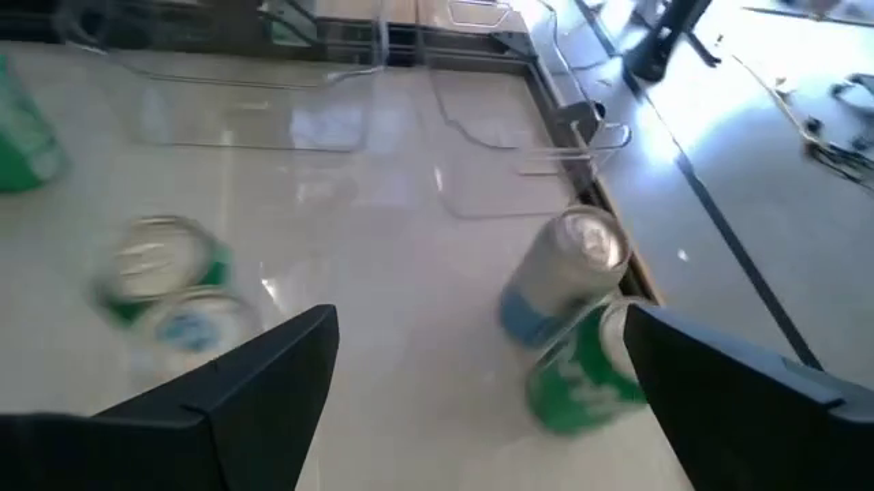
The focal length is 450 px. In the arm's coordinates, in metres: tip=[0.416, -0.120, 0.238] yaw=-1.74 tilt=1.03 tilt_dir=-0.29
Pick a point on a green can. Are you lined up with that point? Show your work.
Green can: at (587, 375)
Where the gripper would land if it went straight down: below the image
Error right in the image ~ 0.108 m
Error up in the image ~ 0.051 m
Image right, in the arm's axes = (cos(yaw), sin(yaw)) = (cos(-1.74), sin(-1.74)) = (-0.168, -0.986)
Image up, in the arm's axes = (-sin(yaw), cos(yaw)) = (0.986, -0.168)
Move = error right * image right + error up * image up = 0.108 * (-0.168, -0.986) + 0.051 * (0.986, -0.168) = (0.032, -0.115) m
New position = tip + move = (0.416, -0.120) + (0.032, -0.115) = (0.448, -0.235) m
Length of the move = sqrt(0.032**2 + (-0.115)**2) = 0.119 m
Lined up (within 0.02 m)? 0.119 >= 0.02, so no
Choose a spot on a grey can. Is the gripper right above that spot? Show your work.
Grey can: at (574, 273)
Where the gripper would land if it went straight down: below the image
Error right in the image ~ 0.101 m
Error up in the image ~ 0.113 m
Image right, in the arm's axes = (cos(yaw), sin(yaw)) = (cos(-1.74), sin(-1.74)) = (-0.168, -0.986)
Image up, in the arm's axes = (-sin(yaw), cos(yaw)) = (0.986, -0.168)
Move = error right * image right + error up * image up = 0.101 * (-0.168, -0.986) + 0.113 * (0.986, -0.168) = (0.094, -0.119) m
New position = tip + move = (0.416, -0.120) + (0.094, -0.119) = (0.510, -0.239) m
Length of the move = sqrt(0.094**2 + (-0.119)**2) = 0.152 m
Lined up (within 0.02 m)? 0.152 >= 0.02, so no
